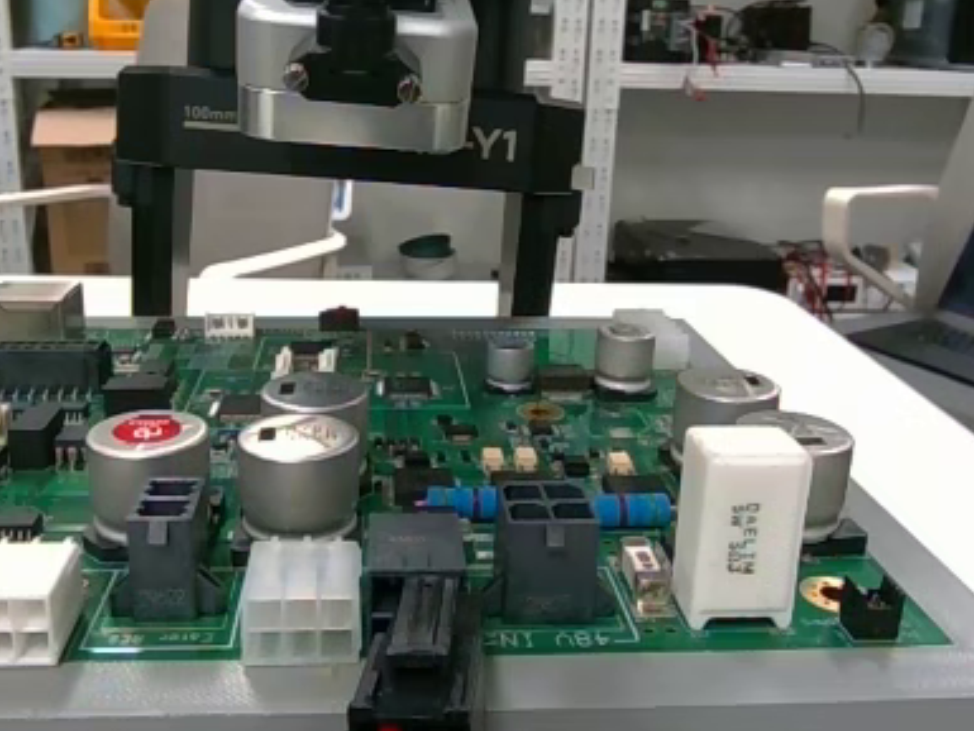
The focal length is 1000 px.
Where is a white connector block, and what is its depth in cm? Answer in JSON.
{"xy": [287, 600], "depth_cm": 12.2}
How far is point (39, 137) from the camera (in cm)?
222.8
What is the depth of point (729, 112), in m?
2.679
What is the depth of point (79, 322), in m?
0.240
